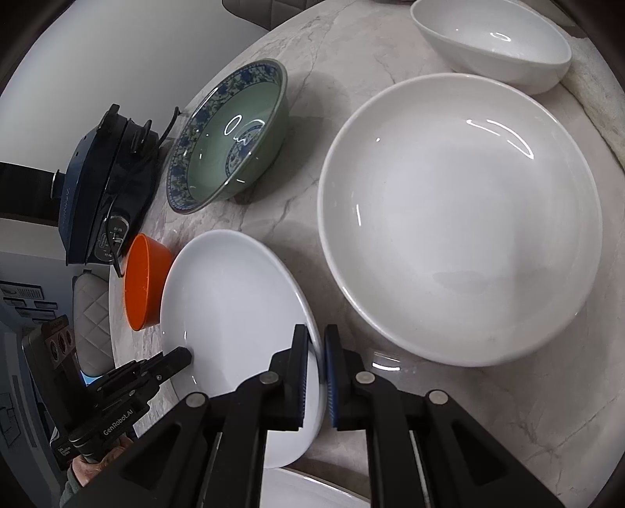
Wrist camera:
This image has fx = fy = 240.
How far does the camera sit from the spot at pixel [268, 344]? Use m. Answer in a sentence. Measured from the camera, the spot at pixel [268, 344] is 0.15 meters away.
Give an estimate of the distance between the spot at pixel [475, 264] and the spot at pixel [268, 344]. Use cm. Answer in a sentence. The estimated distance from the spot at pixel [268, 344] to the spot at pixel [475, 264] is 13 centimeters.
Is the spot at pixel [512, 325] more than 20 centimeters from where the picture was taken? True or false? False.
